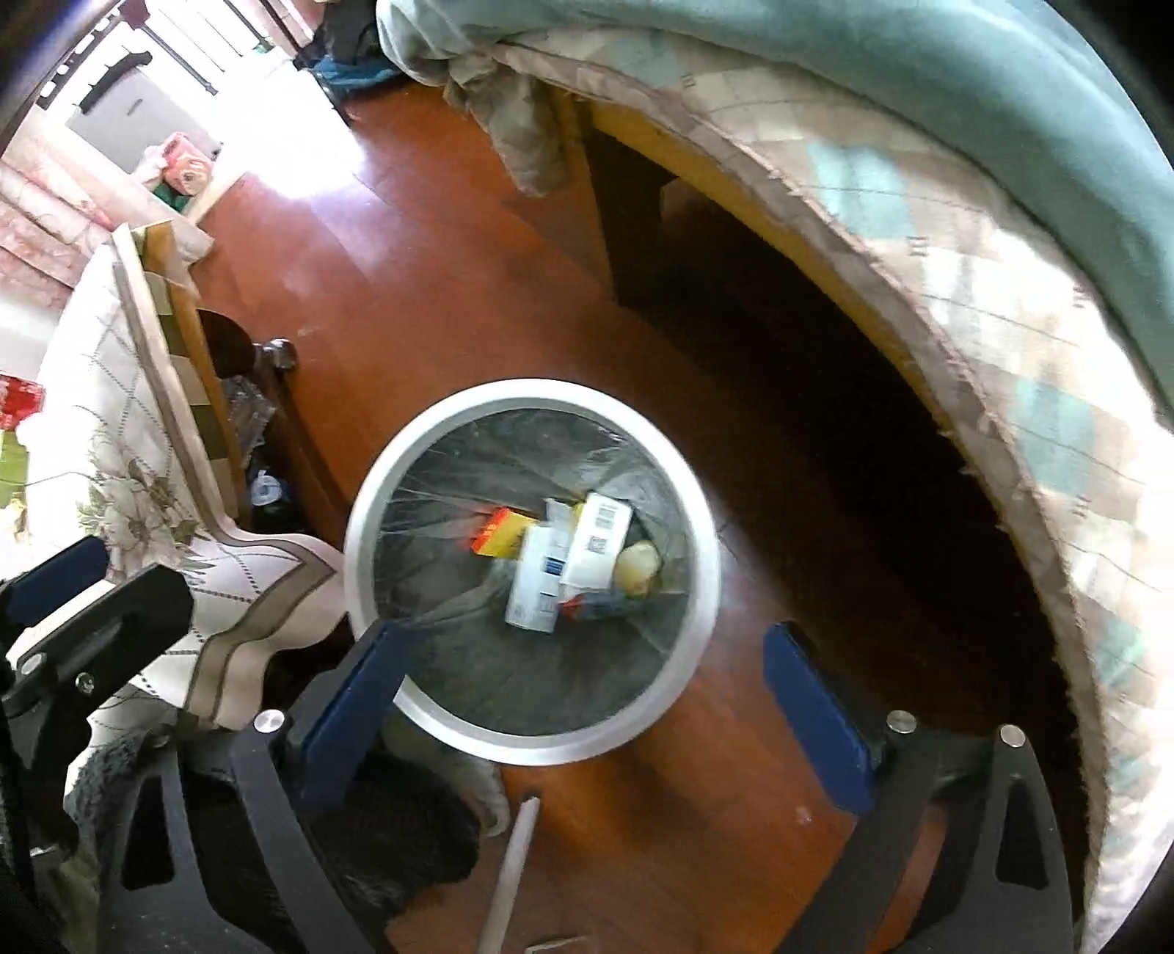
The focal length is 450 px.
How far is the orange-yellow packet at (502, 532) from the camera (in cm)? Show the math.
Actual size ~ 5.6 cm
Opposite edges: (489, 557), (515, 510)
Size in the image = sqrt((515 - 489)**2 + (557 - 510)**2) = 54 px
Depth = focal length * actual size / size in the image = 450 * 5.6 / 54 = 46.7 cm
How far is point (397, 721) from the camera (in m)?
0.446
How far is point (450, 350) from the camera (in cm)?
60.2
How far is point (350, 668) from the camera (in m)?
0.087
